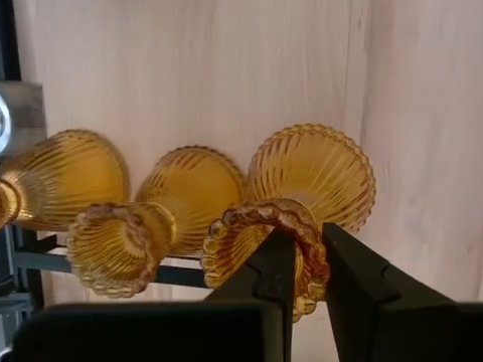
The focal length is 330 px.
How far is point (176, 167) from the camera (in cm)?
18.3
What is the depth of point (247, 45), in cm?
18.9
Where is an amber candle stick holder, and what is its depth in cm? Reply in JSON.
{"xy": [125, 235], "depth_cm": 13.0}
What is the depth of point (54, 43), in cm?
20.6
